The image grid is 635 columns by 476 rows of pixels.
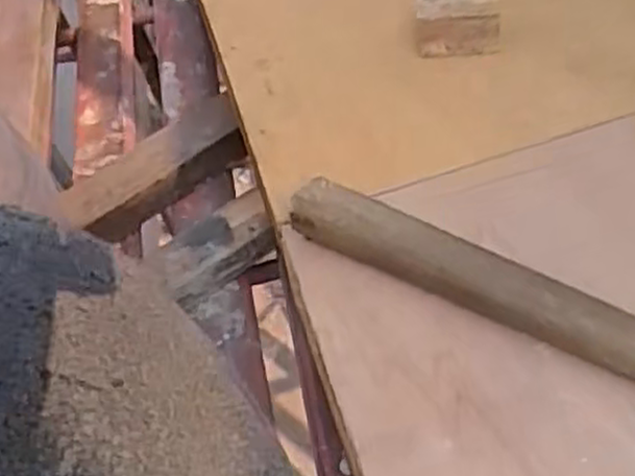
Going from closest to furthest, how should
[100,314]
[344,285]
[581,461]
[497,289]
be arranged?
[100,314] → [581,461] → [497,289] → [344,285]

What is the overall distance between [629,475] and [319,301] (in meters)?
0.212

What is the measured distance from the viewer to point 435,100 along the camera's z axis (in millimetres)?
620

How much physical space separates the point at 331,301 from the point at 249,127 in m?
0.207

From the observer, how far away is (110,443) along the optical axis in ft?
0.546

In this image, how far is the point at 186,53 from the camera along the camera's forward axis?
1.066 meters

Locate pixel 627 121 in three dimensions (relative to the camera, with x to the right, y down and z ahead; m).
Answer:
(0.228, -0.086, 0.574)

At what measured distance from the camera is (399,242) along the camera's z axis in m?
0.491

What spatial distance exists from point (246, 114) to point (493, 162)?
0.212 metres

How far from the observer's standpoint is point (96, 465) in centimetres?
16.4

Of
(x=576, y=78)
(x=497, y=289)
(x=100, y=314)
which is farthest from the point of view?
(x=576, y=78)

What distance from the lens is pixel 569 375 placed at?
430 mm

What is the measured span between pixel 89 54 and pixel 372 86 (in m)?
0.549

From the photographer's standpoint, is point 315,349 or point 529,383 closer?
point 529,383

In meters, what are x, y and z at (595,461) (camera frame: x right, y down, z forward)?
(0.142, 0.114, 0.396)

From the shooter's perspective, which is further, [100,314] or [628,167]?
[628,167]

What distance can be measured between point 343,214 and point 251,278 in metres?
0.303

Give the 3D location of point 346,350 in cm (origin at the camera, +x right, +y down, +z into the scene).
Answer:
(1.8, 6.7, 47.1)

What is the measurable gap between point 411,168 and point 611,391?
0.228m

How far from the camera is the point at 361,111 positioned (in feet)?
2.036

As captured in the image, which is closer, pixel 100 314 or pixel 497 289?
pixel 100 314

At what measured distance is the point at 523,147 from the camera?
22.68 inches

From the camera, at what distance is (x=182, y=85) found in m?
0.971
